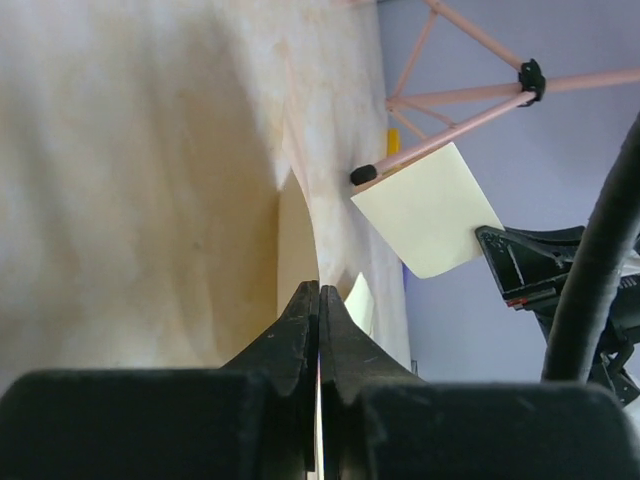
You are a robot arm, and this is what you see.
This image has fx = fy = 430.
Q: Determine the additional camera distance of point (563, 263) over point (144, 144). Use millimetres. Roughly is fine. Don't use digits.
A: two hundred seventy-three millimetres
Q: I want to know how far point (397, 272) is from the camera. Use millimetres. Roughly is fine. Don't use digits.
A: seven hundred fifty-four millimetres
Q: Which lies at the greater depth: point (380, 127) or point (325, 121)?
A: point (380, 127)
